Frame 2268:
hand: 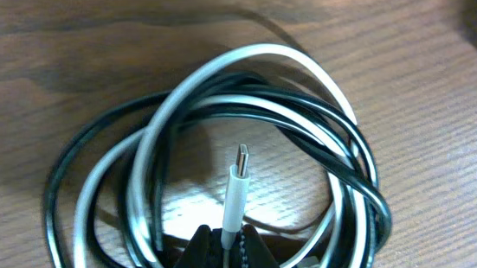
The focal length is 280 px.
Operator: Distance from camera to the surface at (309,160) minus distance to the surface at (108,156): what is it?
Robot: About 0.023 metres.
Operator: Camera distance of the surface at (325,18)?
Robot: About 0.118 metres.
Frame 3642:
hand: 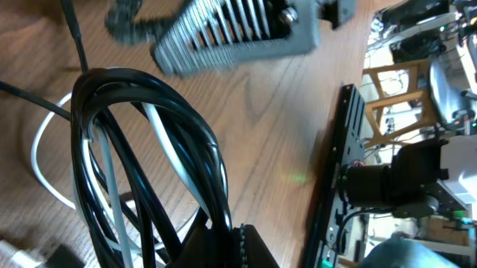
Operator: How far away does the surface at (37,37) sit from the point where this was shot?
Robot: About 0.196 metres.
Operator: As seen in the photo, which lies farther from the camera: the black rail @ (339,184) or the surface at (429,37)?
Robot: The surface at (429,37).
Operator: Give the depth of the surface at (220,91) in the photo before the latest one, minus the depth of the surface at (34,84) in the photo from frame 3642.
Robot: -0.085 metres.
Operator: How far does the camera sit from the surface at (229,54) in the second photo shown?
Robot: About 0.128 metres.
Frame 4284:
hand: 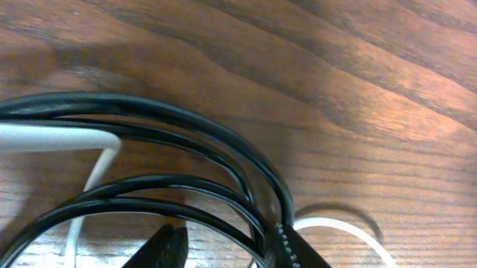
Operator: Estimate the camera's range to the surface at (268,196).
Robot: About 0.108 metres.
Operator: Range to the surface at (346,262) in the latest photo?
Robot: About 0.128 metres.
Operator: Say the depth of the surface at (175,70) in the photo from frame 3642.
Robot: About 0.120 metres.
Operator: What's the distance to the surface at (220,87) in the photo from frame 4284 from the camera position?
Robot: About 0.097 metres.
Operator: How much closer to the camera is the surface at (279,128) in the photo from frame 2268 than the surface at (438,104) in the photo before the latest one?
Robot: 1.581 metres.
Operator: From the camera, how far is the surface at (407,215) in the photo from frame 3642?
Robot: About 0.365 metres.
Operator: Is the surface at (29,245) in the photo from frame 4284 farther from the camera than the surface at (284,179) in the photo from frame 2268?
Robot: No.
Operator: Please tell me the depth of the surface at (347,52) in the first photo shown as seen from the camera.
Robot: About 0.123 metres.
